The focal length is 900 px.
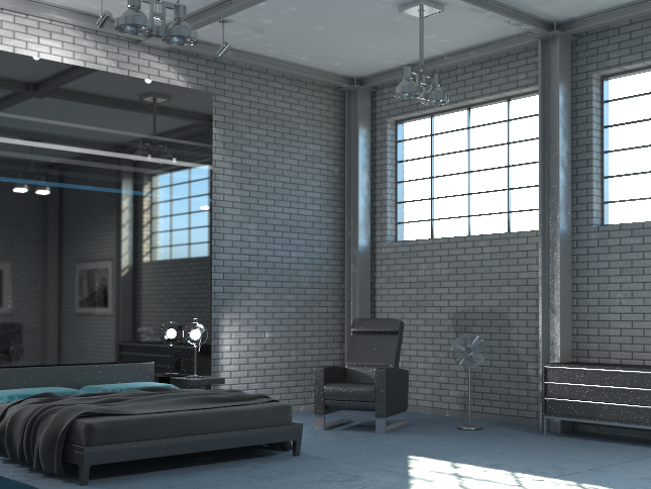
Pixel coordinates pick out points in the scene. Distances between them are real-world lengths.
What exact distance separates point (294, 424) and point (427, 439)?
1564mm

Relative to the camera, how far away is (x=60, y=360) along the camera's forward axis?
831 centimetres

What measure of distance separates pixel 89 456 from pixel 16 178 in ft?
10.6

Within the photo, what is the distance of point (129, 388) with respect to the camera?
26.4ft

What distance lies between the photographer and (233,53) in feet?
32.1

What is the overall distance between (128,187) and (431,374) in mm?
3970

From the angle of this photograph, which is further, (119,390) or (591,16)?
(591,16)

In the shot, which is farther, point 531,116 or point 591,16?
point 531,116

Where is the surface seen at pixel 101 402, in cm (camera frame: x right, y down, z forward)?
(-171, 120, 678)

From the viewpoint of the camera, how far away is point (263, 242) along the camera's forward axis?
10.2 metres

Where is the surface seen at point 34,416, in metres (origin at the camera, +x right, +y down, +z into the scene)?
(-2.10, 1.24, 6.42)

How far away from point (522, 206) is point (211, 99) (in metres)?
3.51

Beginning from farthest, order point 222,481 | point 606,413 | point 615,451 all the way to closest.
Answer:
point 606,413
point 615,451
point 222,481

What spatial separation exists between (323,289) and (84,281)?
3188mm

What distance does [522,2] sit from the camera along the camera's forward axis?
328 inches

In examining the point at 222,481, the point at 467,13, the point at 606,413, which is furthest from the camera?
the point at 467,13

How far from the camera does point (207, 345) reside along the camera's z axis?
9421 mm

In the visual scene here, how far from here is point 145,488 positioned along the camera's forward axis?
5.82m

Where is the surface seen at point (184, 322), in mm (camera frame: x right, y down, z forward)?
(-1464, 812, 9248)

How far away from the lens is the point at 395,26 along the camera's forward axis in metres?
9.03

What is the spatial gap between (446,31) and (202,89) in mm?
2659

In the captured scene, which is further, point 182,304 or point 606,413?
point 182,304

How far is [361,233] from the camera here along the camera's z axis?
35.4ft
